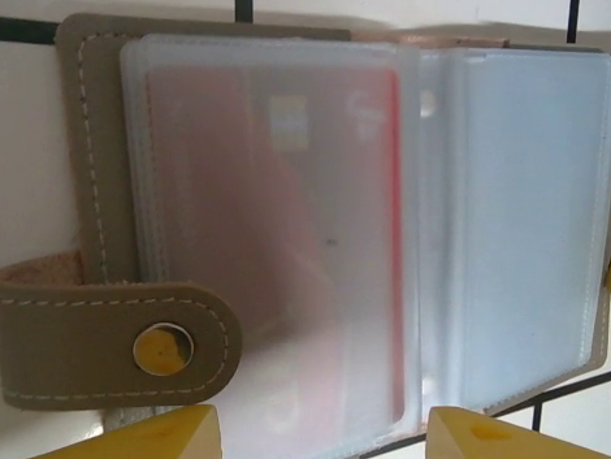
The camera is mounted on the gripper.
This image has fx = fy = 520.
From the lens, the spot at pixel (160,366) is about 8.1 cm away.
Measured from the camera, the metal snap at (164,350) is 8.1 cm away.
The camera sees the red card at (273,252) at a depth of 10.7 cm.
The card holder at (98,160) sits 9.2 cm from the camera.
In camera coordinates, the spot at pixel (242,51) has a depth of 10.0 cm.
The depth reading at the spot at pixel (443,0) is 12.6 cm.
